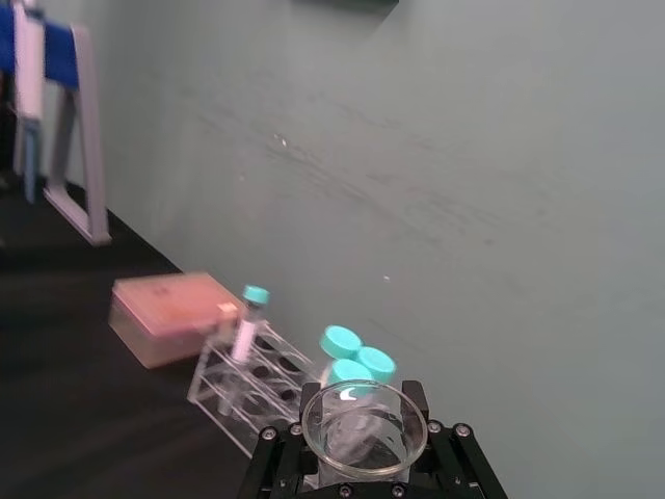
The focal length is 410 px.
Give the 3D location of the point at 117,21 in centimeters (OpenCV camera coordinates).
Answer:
(-60.4, -64.8, 114.5)

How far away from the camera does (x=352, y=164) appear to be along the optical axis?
2.470ft

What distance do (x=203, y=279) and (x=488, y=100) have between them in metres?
0.48

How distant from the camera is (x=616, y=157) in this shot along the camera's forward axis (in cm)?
53.1

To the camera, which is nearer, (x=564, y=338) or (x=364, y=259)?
(x=564, y=338)

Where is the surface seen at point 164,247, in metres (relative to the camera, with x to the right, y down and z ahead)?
(-0.456, -0.007, 1.114)

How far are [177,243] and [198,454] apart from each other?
2.673 ft

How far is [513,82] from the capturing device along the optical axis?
59.0cm

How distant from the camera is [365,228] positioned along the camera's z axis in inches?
29.52

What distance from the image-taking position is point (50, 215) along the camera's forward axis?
0.62m

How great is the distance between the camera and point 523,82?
583 mm

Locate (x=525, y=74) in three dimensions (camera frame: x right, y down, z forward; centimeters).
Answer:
(27.7, -25.2, 58.1)

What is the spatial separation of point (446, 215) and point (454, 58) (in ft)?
0.80

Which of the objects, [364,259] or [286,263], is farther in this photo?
[286,263]

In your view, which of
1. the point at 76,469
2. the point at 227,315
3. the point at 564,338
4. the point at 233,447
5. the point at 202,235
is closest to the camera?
the point at 76,469

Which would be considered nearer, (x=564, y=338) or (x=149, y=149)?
(x=564, y=338)

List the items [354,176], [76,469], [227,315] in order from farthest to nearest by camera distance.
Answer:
[354,176] > [227,315] > [76,469]

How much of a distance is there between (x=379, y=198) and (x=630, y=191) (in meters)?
0.36

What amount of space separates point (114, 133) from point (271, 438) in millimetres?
1310

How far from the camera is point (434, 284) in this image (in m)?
0.68

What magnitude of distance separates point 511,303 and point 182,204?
81.1 cm

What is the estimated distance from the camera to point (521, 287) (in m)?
0.61

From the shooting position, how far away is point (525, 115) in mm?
586
